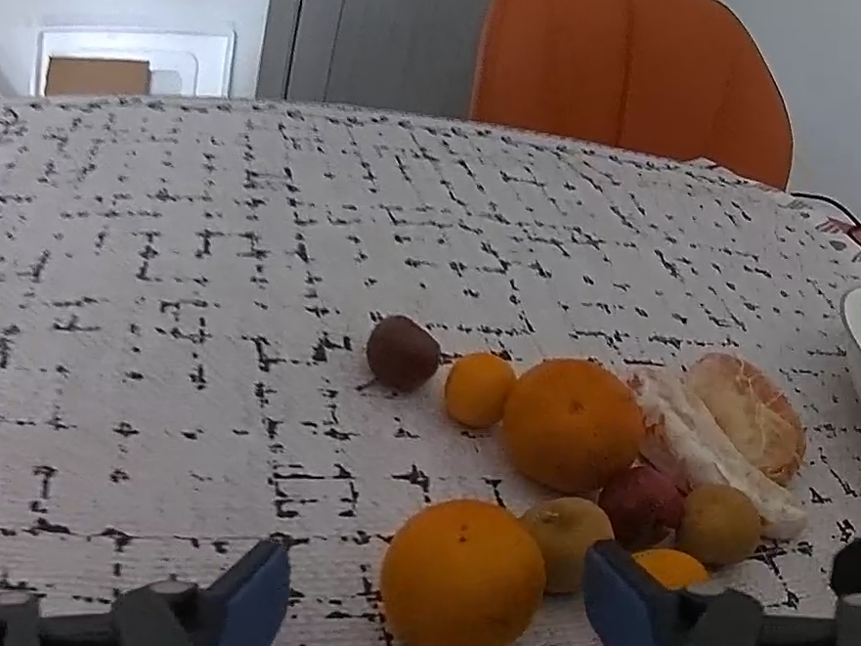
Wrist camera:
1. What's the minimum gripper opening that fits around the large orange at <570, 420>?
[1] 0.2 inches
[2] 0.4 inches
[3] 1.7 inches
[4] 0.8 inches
3
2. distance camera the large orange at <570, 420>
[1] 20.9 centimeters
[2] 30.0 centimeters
1
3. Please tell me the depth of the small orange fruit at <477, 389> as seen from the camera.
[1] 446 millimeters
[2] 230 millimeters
2
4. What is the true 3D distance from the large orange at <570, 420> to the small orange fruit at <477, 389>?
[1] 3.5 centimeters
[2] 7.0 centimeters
1
